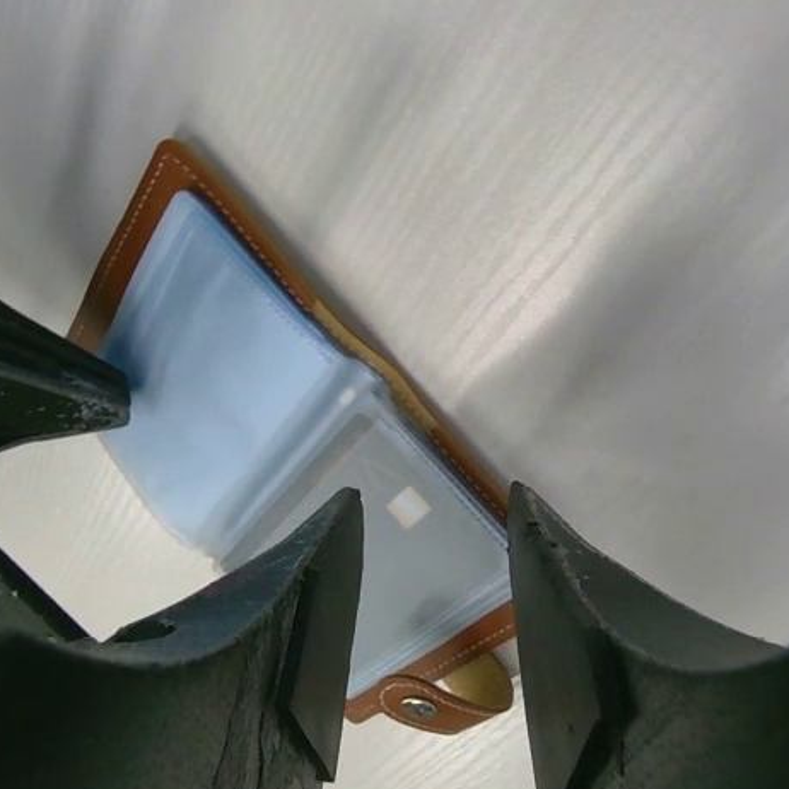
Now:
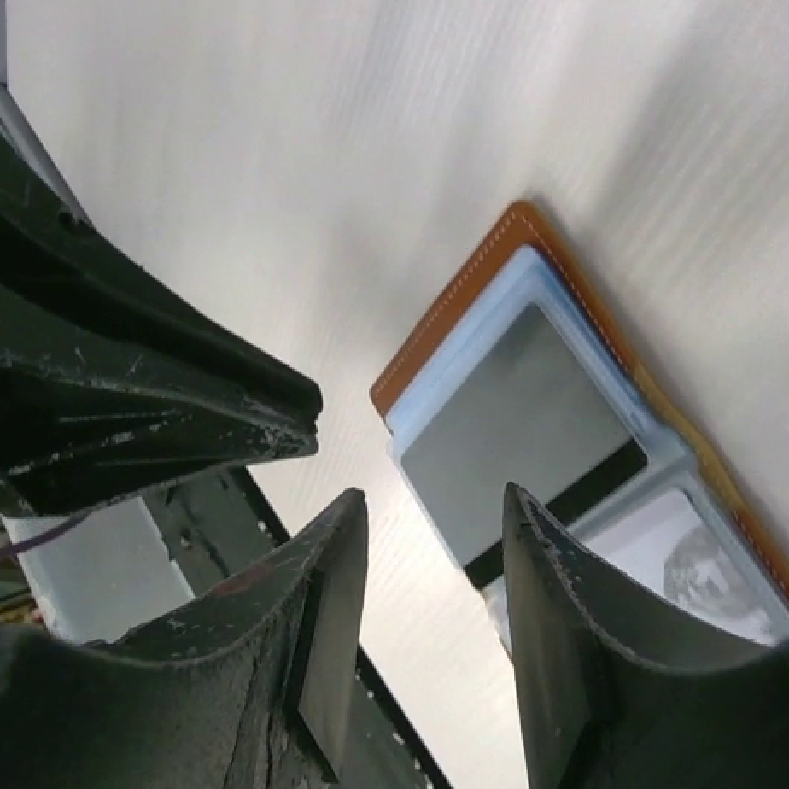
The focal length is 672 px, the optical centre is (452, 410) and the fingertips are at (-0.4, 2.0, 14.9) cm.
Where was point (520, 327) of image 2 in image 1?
[193, 280]
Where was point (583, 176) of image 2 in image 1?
[236, 105]
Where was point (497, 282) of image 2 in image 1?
[160, 230]
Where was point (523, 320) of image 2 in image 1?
[195, 273]
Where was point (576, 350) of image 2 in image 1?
[254, 298]
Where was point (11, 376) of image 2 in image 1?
out of view
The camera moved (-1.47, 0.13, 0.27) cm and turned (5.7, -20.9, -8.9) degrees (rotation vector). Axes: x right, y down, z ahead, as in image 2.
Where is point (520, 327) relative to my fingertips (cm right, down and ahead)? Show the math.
Match in image 1: (193, 280)
Lens distortion: small
With the camera's turn undone = (193, 280) rotated by (-5.7, 20.9, 8.9) degrees = (467, 337)
Disparity in x = 467 − 520 = -53 px
Pixels from centre = 467 − 452 = 15 px
Depth = (focal length × move right − pixels from centre × move ahead) ÷ disparity = (672 × (-1.47) − 15 × 0.27) ÷ (-53) = (-987.84 − 4.05) ÷ (-53) = -991.89 ÷ (-53) = 18.7 cm
Right of the camera = (x − centre x) × depth ÷ focal length = (520 − 452) × 18.7 ÷ 672 = 1.9 cm
Down from the camera = (y − centre y) × depth ÷ focal length = (327 − 410) × 18.7 ÷ 672 = -2.3 cm
From the fingertips = (right, down, depth) − fingertips = (1.9, -2.3, 18.7) − (-0.4, 2.0, 14.9) = (2.3, -4.3, 3.8) cm
Between the fingers? no
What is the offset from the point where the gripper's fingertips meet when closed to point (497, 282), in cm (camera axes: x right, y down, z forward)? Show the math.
Match in image 1: (160, 230)
Lens distortion: small
With the camera's turn undone = (160, 230) rotated by (-5.7, 20.9, 8.9) degrees = (447, 291)
Disparity in x = 447 − 497 = -50 px
Pixels from centre = 447 − 452 = -5 px
Depth = (focal length × move right − pixels from centre × move ahead) ÷ disparity = (672 × (-1.47) − (-5) × 0.27) ÷ (-50) = (-987.84 − (-1.35)) ÷ (-50) = -986.49 ÷ (-50) = 19.7 cm
Right of the camera = (x − centre x) × depth ÷ focal length = (497 − 452) × 19.7 ÷ 672 = 1.3 cm
Down from the camera = (y − centre y) × depth ÷ focal length = (282 − 410) × 19.7 ÷ 672 = -3.8 cm
From the fingertips = (right, down, depth) − fingertips = (1.3, -3.8, 19.7) − (-0.4, 2.0, 14.9) = (1.7, -5.8, 4.8) cm
Between the fingers? no
